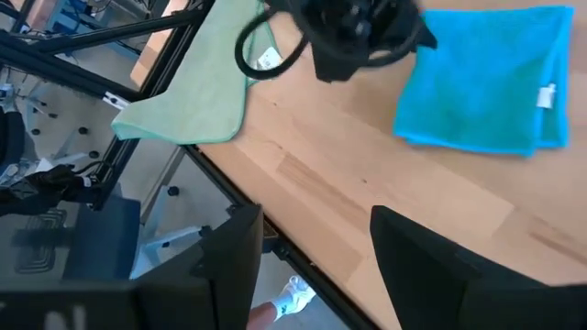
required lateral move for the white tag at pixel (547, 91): right
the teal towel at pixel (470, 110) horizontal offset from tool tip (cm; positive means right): +18.8
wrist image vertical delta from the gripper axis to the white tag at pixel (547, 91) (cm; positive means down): -2.1
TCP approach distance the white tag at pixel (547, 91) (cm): 20.8
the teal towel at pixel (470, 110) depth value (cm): 33.1
